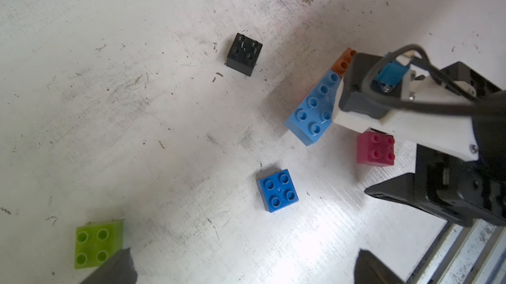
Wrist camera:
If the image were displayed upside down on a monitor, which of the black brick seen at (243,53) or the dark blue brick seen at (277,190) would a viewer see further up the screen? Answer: the dark blue brick
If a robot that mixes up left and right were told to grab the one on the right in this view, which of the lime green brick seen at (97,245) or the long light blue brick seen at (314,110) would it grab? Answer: the lime green brick
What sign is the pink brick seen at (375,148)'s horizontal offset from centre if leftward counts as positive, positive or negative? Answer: negative
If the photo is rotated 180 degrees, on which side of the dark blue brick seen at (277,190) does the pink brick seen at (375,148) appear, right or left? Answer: left
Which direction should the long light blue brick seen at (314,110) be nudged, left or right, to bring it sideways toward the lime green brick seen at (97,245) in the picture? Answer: left
